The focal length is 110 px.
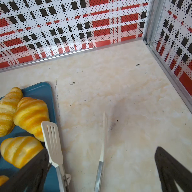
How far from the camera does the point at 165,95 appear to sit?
29.3 cm

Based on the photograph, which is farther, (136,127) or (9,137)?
(9,137)

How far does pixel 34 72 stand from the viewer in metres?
0.426

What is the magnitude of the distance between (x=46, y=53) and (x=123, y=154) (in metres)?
0.485

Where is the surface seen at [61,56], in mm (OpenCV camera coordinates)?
(-143, -157, 458)

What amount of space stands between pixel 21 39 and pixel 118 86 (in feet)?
1.387

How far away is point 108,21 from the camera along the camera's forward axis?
1.365 ft

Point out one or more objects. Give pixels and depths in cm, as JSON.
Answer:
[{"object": "tray", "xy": [38, 90], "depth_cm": 37.0}]

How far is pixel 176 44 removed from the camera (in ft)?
1.128

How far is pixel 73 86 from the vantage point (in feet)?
1.180

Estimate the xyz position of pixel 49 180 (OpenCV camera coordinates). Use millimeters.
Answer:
(-98, 167, 236)

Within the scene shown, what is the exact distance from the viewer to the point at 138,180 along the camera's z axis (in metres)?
0.214

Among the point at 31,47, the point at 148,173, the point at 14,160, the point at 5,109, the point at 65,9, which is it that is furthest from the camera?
the point at 31,47

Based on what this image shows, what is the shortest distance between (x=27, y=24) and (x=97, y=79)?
1.056ft

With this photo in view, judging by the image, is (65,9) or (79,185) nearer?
(79,185)

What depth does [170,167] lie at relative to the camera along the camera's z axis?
0.220ft

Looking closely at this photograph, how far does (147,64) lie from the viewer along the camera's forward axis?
360mm

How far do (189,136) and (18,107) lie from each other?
0.415 metres
